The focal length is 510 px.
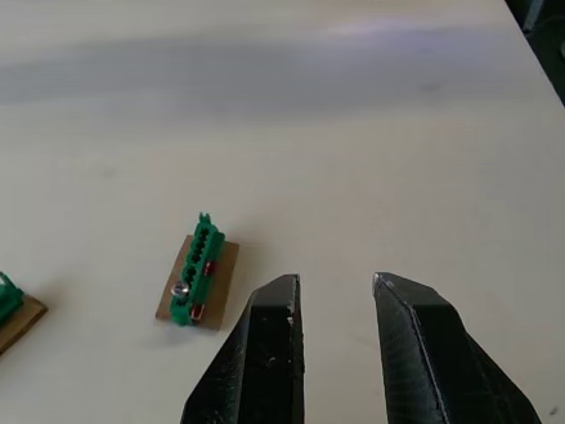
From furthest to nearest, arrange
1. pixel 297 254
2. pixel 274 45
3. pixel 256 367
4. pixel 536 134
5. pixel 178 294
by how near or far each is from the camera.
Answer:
pixel 274 45
pixel 536 134
pixel 297 254
pixel 178 294
pixel 256 367

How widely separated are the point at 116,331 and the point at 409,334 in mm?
165

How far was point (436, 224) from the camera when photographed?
0.797 ft

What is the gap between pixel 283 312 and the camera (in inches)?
3.06

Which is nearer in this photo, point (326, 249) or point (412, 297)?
point (412, 297)

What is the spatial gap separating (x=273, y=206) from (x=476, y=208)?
0.100m

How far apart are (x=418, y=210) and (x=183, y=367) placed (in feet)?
0.438

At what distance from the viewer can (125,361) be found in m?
0.202

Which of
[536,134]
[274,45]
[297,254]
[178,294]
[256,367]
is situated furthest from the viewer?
[274,45]

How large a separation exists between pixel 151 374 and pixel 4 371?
0.060 meters

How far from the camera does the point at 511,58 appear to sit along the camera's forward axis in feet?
1.075

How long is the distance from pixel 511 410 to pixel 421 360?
1.3cm

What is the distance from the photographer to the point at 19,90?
0.314 m

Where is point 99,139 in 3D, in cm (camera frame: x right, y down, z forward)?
(-10.1, -4.0, 28.4)

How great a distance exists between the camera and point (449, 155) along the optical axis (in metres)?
0.273

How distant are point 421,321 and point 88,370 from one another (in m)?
0.167

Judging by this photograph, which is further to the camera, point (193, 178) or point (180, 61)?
point (180, 61)

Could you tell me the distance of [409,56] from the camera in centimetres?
33.0

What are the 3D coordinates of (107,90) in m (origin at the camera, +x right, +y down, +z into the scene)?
(-0.105, -0.072, 0.310)

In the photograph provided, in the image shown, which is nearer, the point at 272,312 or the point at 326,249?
the point at 272,312

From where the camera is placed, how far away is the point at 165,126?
290 mm

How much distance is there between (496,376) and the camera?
0.068 m

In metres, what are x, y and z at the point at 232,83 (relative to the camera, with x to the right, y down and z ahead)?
(-0.030, -0.077, 0.312)
